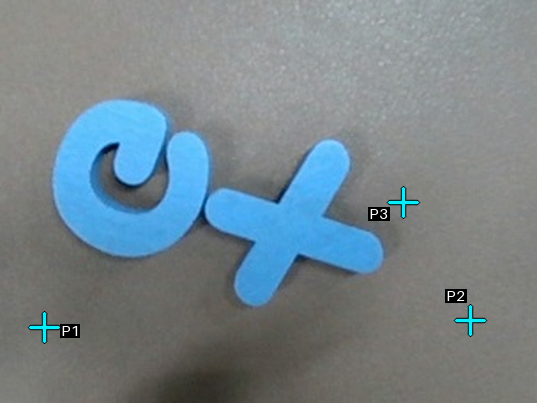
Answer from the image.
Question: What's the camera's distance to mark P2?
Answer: From where the picture was taken, mark P2 is about 0.151 metres away.

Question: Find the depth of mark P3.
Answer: The camera's distance to mark P3 comes out to 0.149 metres.

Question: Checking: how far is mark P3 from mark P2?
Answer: A string stretched from mark P3 to mark P2 would measure 0.030 metres.

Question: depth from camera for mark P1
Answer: From where the picture was taken, mark P1 is about 0.148 metres away.

